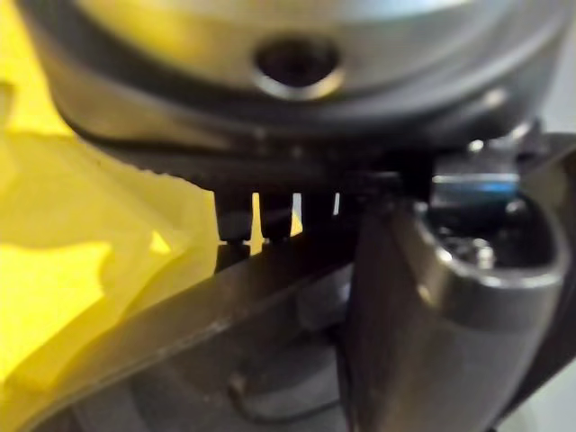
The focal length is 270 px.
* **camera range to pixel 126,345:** 3 inches
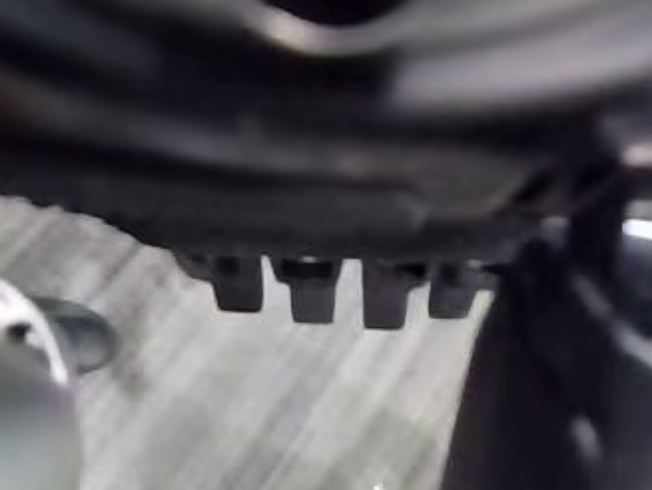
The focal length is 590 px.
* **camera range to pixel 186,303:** 25 inches
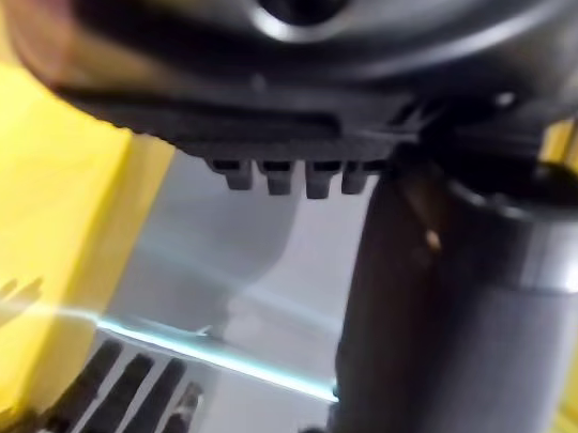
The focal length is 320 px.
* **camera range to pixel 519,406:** 2 inches
